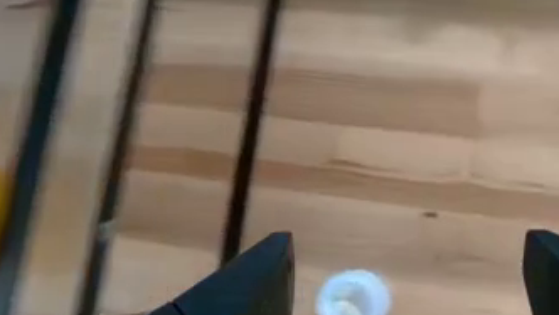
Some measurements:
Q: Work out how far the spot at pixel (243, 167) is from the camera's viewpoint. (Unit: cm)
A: 35.6
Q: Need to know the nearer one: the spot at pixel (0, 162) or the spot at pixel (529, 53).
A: spot at pixel (0, 162)
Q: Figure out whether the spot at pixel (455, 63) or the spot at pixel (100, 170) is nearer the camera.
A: spot at pixel (100, 170)
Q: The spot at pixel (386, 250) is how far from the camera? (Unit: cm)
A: 32.1
